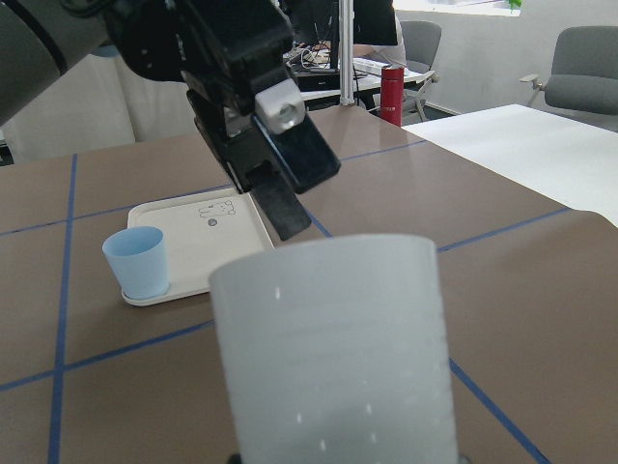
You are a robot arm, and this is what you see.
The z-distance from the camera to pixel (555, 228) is 706 millimetres.
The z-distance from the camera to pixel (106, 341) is 546 millimetres.
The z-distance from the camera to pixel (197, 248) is 717 millimetres.
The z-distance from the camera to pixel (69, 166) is 1074 millimetres.
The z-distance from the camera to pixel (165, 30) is 222 millimetres.
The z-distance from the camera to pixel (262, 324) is 104 millimetres.
